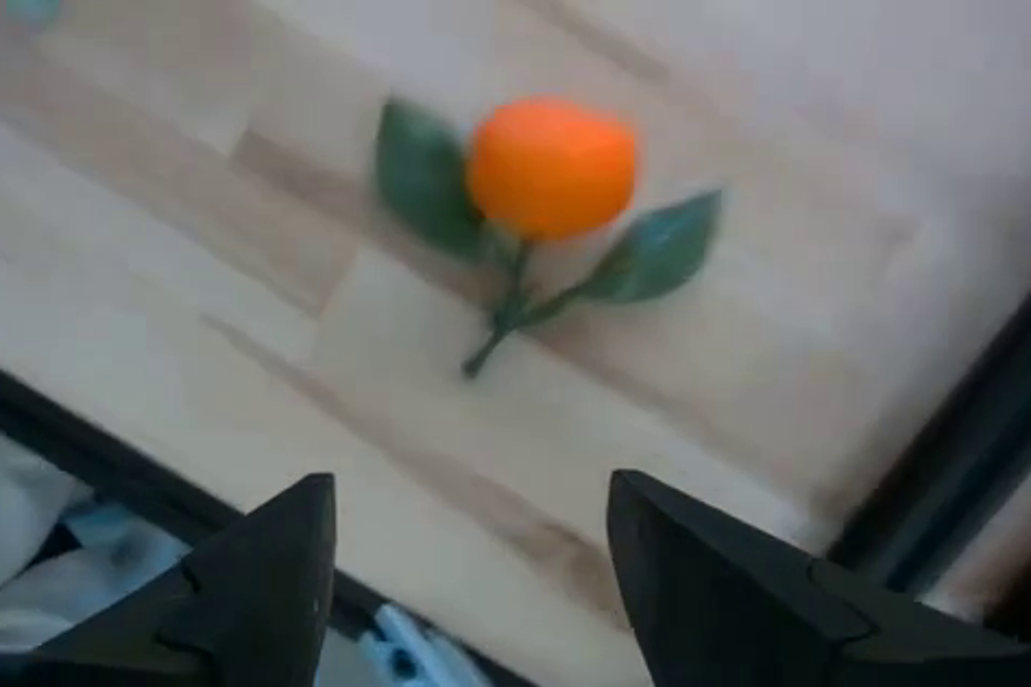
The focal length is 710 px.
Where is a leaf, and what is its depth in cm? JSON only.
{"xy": [421, 188], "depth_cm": 20.9}
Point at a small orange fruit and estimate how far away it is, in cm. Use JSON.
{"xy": [552, 155], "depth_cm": 16.8}
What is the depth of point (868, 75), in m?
0.192
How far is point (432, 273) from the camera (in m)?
0.214
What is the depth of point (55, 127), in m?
0.214
